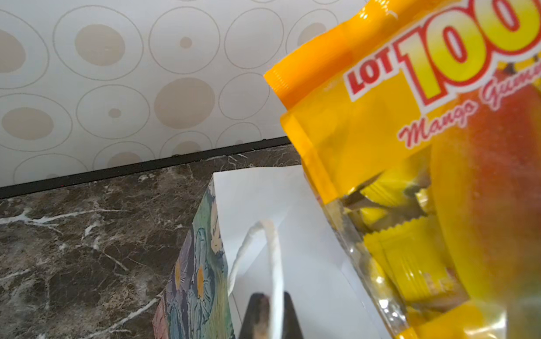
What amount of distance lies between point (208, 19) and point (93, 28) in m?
0.147

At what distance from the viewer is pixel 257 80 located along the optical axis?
20.96 inches

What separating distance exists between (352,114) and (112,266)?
43.2 cm

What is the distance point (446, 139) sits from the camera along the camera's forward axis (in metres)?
0.100

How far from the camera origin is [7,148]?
1.407 ft

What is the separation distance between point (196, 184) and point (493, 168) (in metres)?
0.482

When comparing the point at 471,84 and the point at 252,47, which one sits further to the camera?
the point at 252,47

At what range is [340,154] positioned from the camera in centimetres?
11.0

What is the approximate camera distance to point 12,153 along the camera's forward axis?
438 mm

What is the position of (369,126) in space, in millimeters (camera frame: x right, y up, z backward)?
(36, 15, -106)

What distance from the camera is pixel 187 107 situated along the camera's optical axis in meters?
0.512

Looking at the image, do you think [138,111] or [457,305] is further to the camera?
[138,111]

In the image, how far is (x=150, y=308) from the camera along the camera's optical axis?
0.407 m

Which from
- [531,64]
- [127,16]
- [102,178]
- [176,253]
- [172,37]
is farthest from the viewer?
[102,178]

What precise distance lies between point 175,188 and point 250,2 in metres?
0.311

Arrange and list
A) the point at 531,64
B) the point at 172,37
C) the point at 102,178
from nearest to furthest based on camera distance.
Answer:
1. the point at 531,64
2. the point at 172,37
3. the point at 102,178

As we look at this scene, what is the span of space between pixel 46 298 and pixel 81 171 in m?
0.203

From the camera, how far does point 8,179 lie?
1.538ft

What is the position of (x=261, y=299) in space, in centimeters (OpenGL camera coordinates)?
(-0.3, -3.6, -9.2)

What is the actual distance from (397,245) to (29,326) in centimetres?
45.3

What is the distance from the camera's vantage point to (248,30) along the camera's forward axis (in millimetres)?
445

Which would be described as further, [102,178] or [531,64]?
[102,178]

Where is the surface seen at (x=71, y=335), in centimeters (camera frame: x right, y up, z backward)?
(-24.2, -18.6, -37.4)
